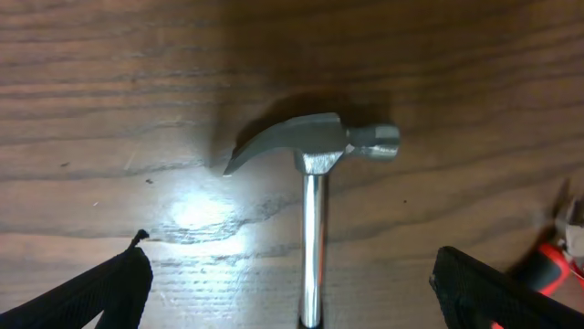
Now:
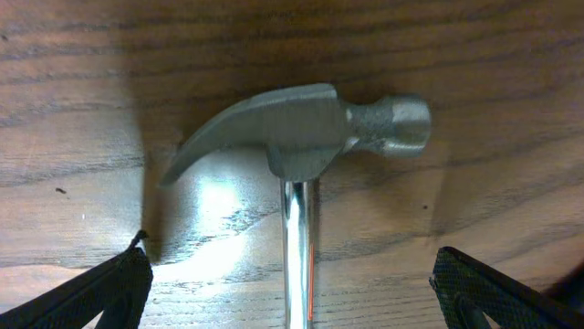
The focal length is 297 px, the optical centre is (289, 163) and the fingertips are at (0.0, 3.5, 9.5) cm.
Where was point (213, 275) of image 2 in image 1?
[248, 250]
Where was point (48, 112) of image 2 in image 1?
[150, 128]
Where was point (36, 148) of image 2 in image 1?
[138, 151]
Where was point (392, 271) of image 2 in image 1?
[382, 253]
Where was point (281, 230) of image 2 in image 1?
[301, 216]
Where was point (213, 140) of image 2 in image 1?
[259, 148]
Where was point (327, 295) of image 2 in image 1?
[332, 272]
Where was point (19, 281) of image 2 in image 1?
[107, 249]
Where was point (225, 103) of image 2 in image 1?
[268, 124]
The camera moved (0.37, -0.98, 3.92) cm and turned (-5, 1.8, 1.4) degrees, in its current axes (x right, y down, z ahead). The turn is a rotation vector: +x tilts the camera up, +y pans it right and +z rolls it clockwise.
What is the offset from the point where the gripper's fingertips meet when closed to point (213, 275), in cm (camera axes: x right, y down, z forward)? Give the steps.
Match in image 1: (248, 250)
Lens distortion: small
With the camera's turn undone = (248, 250) rotated by (5, -1.8, -1.4) degrees = (241, 224)
Shift in y = 224 - 275 = -51 px
Pixels from centre = 224 - 163 = 61 px
Depth = (focal length * move down - pixels from centre * move ahead) / shift = (297 * (-0.98) - 61 * 3.92) / (-51) = (-291.06 - 239.12) / (-51) = -530.18 / (-51) = 10.4 cm
Right of the camera = (x - centre x) * depth / focal length = (213 - 289) * 10.4 / 297 = -2.7 cm
Down from the camera = (y - centre y) * depth / focal length = (275 - 163) * 10.4 / 297 = 3.9 cm
From the fingertips = (right, down, depth) - fingertips = (-2.7, 3.9, 10.4) - (0.0, 3.5, 9.5) = (-2.7, 0.4, 0.9) cm
Between the fingers? maybe
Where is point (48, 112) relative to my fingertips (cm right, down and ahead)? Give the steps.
Match in image 1: (150, 128)
Lens distortion: small
With the camera's turn undone = (150, 128) rotated by (5, -1.8, -1.4) degrees = (135, 104)
Shift in x = 135 - 48 = 87 px
Pixels from centre = 135 - 289 = -154 px
Depth = (focal length * move right - pixels from centre * move ahead) / shift = (297 * 0.37 - (-154) * 3.92) / 87 = (109.89 - (-603.68)) / 87 = 713.57 / 87 = 8.2 cm
Right of the camera = (x - centre x) * depth / focal length = (48 - 289) * 8.2 / 297 = -6.7 cm
Down from the camera = (y - centre y) * depth / focal length = (112 - 163) * 8.2 / 297 = -1.4 cm
From the fingertips = (right, down, depth) - fingertips = (-6.7, -1.4, 8.2) - (0.0, 3.5, 9.5) = (-6.7, -4.9, -1.3) cm
Between the fingers? no
